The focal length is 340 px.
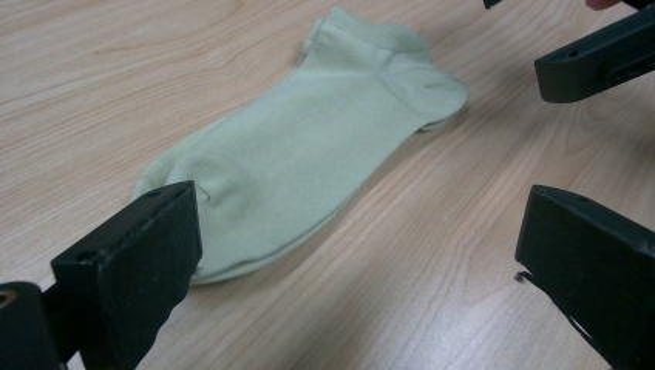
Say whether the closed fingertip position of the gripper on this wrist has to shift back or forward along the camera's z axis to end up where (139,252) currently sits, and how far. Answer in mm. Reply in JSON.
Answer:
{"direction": "back", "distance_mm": 49}

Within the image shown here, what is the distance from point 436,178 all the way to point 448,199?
14 millimetres

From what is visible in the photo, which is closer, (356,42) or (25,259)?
(25,259)

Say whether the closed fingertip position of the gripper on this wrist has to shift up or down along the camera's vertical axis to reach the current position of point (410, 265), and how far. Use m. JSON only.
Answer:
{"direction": "down", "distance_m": 0.029}

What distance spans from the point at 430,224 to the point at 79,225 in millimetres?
154

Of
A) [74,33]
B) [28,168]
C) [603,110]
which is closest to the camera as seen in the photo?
[28,168]

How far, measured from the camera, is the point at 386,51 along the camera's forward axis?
0.660ft

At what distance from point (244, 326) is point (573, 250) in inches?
4.29

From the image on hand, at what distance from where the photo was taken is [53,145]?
0.500ft

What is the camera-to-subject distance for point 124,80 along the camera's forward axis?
17.8cm

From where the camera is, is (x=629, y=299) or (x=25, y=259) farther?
(x=25, y=259)

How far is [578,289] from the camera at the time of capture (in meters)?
0.072

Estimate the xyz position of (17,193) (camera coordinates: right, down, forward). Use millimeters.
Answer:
(-130, 3, 139)

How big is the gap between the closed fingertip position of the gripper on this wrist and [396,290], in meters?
0.053

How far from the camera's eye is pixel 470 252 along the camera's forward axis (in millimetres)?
159

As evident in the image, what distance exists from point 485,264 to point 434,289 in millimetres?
30

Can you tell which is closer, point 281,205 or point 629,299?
point 629,299

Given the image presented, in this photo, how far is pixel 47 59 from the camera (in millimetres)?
177

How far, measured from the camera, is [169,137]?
0.164 m

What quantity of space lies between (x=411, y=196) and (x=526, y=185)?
0.230ft

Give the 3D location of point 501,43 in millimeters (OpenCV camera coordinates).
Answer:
(133, -109, 256)

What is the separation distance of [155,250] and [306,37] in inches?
7.45

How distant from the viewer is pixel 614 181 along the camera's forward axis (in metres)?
0.199

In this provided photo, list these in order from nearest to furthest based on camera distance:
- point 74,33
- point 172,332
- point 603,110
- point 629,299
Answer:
point 629,299 < point 172,332 < point 74,33 < point 603,110

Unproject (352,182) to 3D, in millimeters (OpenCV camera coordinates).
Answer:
(12, -1, 164)

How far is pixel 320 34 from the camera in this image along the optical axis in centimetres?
18.8

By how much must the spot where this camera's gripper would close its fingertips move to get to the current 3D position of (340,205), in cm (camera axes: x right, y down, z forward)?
(-0.3, 0.2, 4.6)
